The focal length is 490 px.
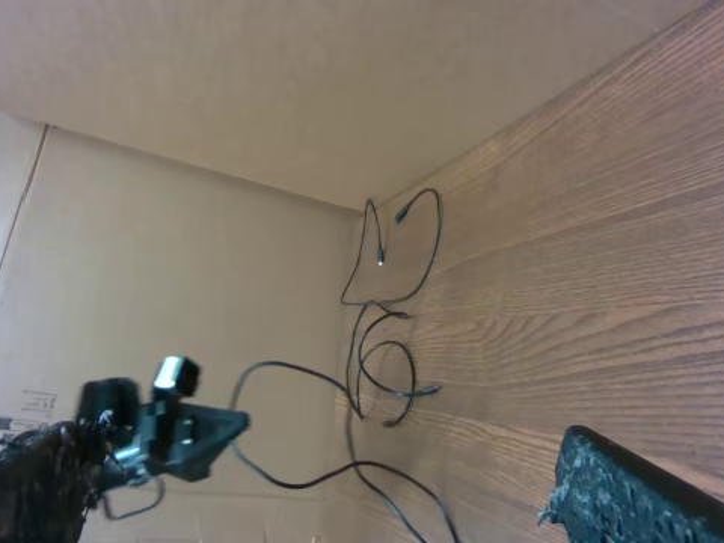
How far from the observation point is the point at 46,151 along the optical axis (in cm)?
89.8

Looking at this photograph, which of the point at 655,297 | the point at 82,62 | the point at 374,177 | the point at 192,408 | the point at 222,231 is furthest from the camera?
the point at 222,231

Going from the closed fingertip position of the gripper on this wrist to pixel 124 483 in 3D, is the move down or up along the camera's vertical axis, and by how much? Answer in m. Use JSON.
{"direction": "down", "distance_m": 0.196}

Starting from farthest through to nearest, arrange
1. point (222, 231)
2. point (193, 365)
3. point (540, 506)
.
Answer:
point (222, 231) > point (193, 365) > point (540, 506)

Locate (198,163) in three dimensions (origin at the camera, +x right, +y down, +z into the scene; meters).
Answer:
(-0.310, -0.204, 0.905)

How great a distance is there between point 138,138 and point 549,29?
67.1cm

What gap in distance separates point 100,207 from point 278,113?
18.07 inches

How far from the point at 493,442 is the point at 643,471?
1.751 feet

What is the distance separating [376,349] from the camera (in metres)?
0.901

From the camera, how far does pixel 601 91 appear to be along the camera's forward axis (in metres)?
0.520

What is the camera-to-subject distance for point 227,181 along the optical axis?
101.9 centimetres

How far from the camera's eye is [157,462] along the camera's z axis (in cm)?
49.2

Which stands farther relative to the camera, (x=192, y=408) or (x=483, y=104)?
(x=483, y=104)

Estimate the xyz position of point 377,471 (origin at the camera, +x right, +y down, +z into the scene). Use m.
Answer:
(0.025, 0.330, 0.812)

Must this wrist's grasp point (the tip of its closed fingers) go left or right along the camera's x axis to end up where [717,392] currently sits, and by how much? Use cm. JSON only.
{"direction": "right", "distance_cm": 26.2}

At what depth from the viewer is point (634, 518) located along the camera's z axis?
0.075m

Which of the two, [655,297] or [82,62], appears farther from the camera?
[82,62]

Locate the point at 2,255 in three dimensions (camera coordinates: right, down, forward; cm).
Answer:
(-65.0, -2.9, 83.9)

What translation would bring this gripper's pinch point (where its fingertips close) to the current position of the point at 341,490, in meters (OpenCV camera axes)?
(-0.033, 0.380, 0.828)

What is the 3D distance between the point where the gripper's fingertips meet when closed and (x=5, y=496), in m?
0.053

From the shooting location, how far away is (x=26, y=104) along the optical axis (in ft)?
2.472

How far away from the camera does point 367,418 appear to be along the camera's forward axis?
34.73 inches

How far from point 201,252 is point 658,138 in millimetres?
795

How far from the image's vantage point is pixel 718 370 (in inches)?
14.58

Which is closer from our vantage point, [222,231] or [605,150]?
[605,150]

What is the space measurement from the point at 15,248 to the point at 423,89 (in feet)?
2.524

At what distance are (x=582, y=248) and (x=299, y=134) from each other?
44.2 cm
